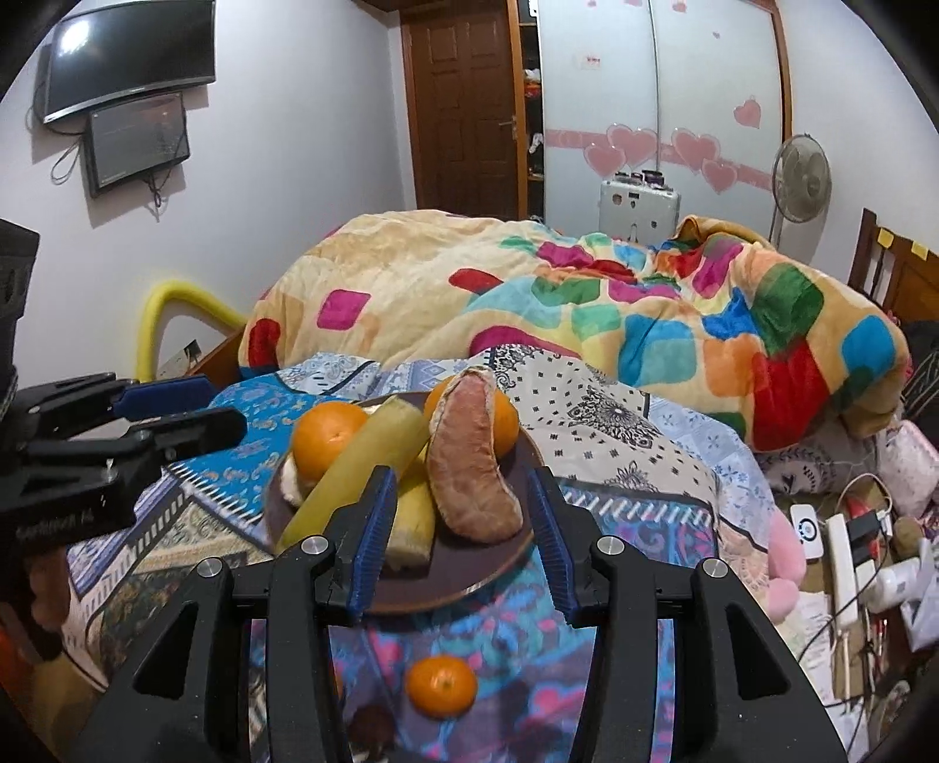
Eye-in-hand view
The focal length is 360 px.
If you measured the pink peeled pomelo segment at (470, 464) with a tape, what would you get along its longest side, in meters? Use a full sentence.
Based on the photo, the length of the pink peeled pomelo segment at (470, 464) is estimated at 0.095m.
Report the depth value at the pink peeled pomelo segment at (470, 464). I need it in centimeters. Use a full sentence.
The pink peeled pomelo segment at (470, 464) has a depth from the camera of 19.5cm.
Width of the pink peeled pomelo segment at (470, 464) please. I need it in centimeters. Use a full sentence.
The real-world width of the pink peeled pomelo segment at (470, 464) is close to 3.8cm.
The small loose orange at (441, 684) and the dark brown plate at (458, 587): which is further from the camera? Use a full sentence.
When the small loose orange at (441, 684) and the dark brown plate at (458, 587) are compared by camera distance, the farther is the dark brown plate.
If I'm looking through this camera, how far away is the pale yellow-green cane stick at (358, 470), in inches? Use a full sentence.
The distance from the camera to the pale yellow-green cane stick at (358, 470) is 7.1in.
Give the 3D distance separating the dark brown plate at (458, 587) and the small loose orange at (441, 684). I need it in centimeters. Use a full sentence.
The small loose orange at (441, 684) lies at a distance from the dark brown plate at (458, 587) of about 5.5cm.
